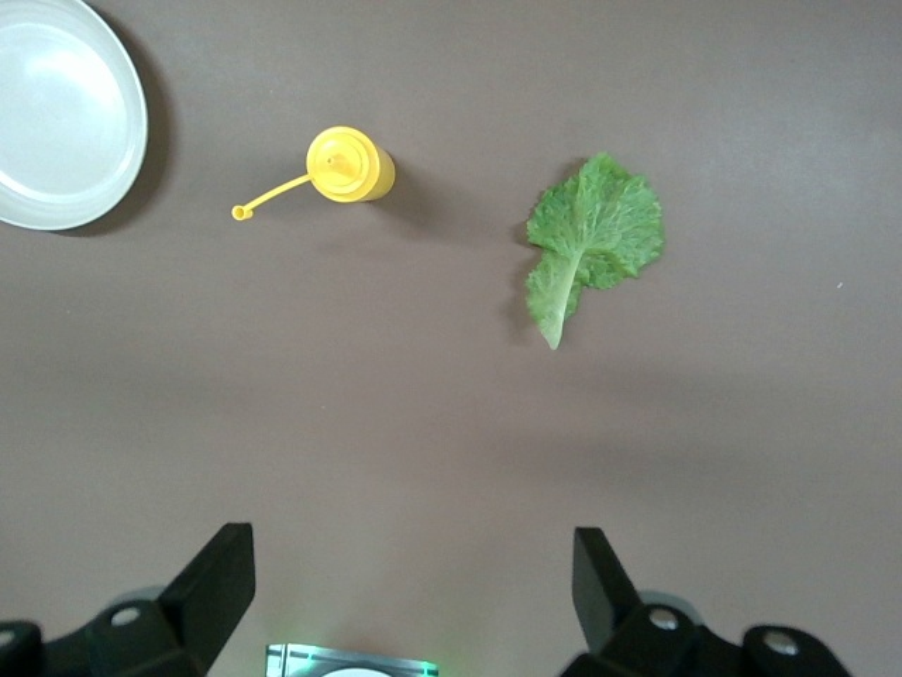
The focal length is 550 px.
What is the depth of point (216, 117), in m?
0.477
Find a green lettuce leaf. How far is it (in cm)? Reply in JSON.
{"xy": [596, 226], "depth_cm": 48.6}
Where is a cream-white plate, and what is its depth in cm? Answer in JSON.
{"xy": [73, 109], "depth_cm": 46.8}
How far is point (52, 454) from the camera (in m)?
0.557
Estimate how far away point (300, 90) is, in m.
0.472
